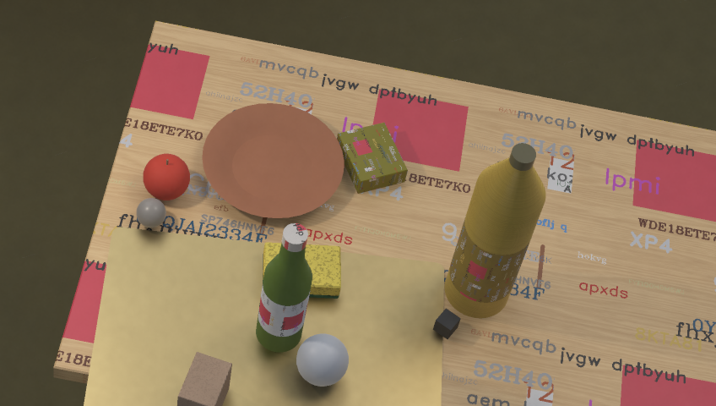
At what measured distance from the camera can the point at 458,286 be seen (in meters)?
2.19

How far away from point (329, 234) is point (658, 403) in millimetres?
492

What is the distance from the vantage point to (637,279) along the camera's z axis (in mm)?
2299

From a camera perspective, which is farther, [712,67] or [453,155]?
[712,67]

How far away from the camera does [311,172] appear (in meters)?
2.33

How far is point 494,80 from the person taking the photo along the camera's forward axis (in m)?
3.39

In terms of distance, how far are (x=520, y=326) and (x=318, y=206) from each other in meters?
0.32

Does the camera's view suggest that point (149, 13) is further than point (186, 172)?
Yes

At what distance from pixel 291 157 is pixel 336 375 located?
0.37 m

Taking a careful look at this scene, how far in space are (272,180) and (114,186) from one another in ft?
0.71

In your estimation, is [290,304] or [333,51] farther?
[333,51]

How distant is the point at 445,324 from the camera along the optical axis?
2.19 m

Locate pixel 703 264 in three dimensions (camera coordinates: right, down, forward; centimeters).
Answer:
(48.2, 8.5, 232.7)

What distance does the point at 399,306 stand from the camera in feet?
7.29

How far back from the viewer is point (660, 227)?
2.35 meters

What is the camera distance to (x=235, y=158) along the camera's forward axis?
2.33 metres

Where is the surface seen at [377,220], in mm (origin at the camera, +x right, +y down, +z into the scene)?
(27, 24, 2301)
